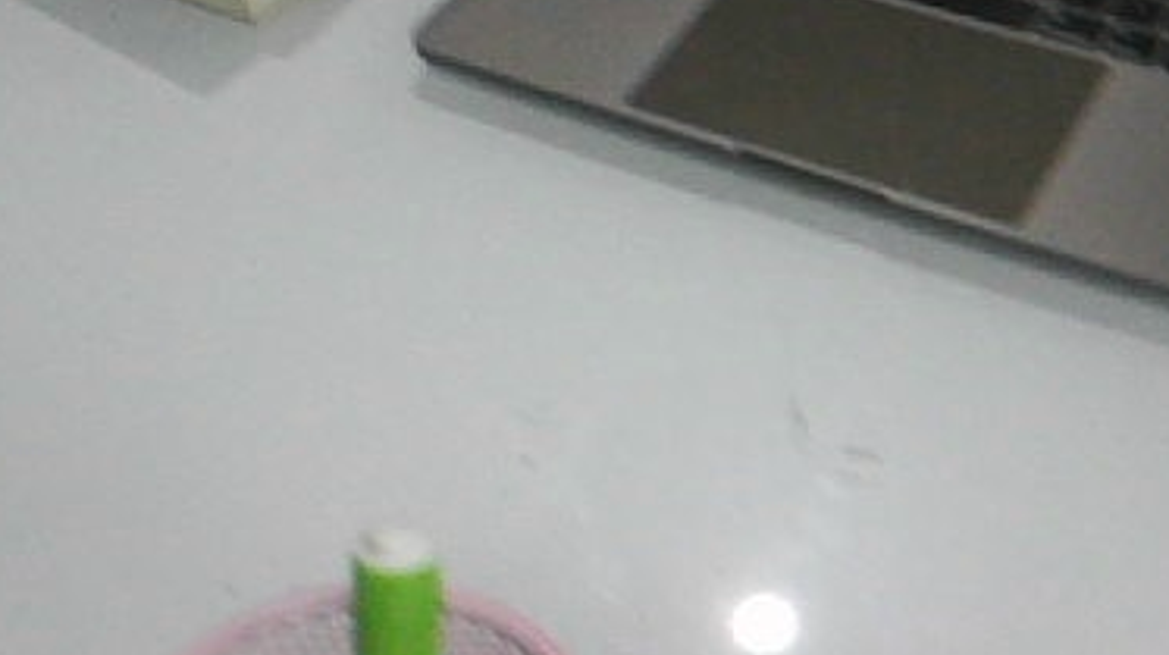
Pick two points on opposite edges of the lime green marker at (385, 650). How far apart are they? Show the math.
Physical size ≈ 1.5 cm
Edges: (355, 650), (440, 650)
Size in the image = 440 − 355 = 85 px
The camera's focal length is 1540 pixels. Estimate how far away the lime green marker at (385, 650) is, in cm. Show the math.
Distance = focal length × physical size ÷ size in the image = 1540 × 1.5 ÷ 85 = 27.2 cm
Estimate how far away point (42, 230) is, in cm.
48.7
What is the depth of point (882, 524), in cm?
41.2
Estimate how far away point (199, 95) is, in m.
0.52
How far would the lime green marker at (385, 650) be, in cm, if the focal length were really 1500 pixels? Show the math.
Distance = focal length × physical size ÷ size in the image = 1500 × 1.5 ÷ 85 = 26.5 cm
